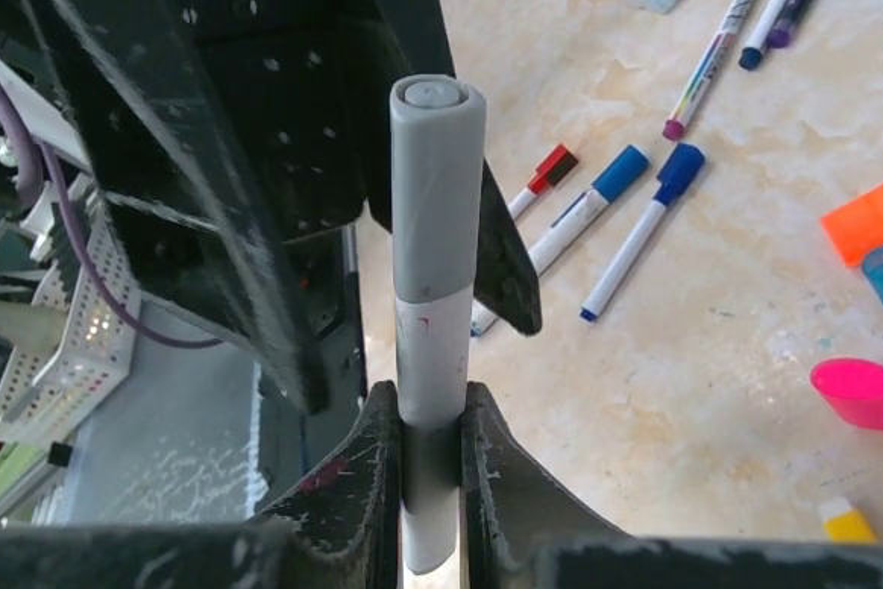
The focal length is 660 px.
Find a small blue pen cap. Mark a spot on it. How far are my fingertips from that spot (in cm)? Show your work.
Where the fingertips would meet: at (439, 397), depth: about 14.9 cm
Small blue pen cap: at (628, 164), depth: about 36.2 cm
Ahead = object depth - fingertip depth = 36.2 - 14.9 = 21.3 cm
Right of the fingertips: about 9.9 cm
Down from the fingertips: about -9.9 cm
Distance = sqrt(ahead^2 + right^2 + down^2) = sqrt(21.3^2 + 9.9^2 + (-9.9)^2) = 25.5 cm
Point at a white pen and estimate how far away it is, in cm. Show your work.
Position in the image: (681, 166)
Edges: (581, 313), (696, 147)
Span in pixels = sqrt((696 - 581)^2 + (313 - 147)^2) = 202 px
Physical span: about 10.3 cm
Distance from the camera = focal length * physical span / span in pixels = 660 * 10.3 / 202 = 33.7 cm
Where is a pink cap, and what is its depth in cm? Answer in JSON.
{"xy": [861, 389], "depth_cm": 21.6}
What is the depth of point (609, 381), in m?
0.32
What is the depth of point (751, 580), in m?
0.03
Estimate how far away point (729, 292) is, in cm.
29.9
